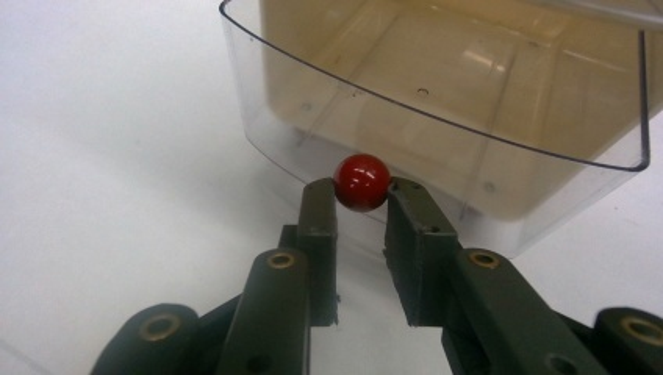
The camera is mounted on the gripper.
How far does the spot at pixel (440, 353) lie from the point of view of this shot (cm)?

12.8 cm from the camera.

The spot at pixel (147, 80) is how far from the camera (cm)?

Its depth is about 19.8 cm.

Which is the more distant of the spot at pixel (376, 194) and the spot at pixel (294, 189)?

That's the spot at pixel (294, 189).

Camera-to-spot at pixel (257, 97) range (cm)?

It's roughly 19.6 cm from the lens.

